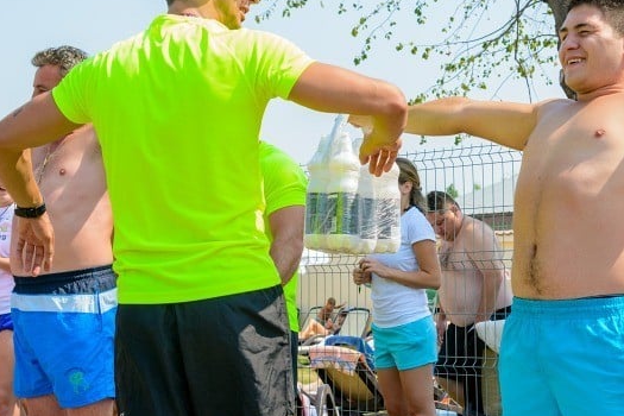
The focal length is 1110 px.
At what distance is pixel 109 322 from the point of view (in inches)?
188

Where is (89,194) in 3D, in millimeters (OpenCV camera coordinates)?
(-946, -59, 4756)

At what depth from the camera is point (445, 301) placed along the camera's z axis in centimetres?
782

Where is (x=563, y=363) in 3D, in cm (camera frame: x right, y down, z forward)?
(78, 48, 346)

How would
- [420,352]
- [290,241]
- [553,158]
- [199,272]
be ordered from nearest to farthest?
[199,272] < [553,158] < [290,241] < [420,352]

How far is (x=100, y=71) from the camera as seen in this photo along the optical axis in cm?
324

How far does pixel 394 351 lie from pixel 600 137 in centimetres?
361

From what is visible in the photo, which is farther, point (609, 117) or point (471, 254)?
point (471, 254)

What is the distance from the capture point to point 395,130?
123 inches

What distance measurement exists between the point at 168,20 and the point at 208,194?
1.86ft

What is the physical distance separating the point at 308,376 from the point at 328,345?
24.9 inches

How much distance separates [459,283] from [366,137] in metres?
4.35

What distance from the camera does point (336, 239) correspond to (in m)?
4.05

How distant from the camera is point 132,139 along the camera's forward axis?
3145 millimetres

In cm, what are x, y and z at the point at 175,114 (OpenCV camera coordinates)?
(-38, -26, 308)

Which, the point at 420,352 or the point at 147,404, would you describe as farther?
the point at 420,352

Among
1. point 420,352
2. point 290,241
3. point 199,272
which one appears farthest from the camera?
point 420,352

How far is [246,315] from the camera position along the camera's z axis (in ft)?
10.2

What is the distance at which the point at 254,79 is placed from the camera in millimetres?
3075

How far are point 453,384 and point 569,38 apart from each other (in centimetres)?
451

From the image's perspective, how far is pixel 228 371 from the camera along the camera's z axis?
10.1ft

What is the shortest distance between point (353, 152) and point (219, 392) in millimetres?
1328
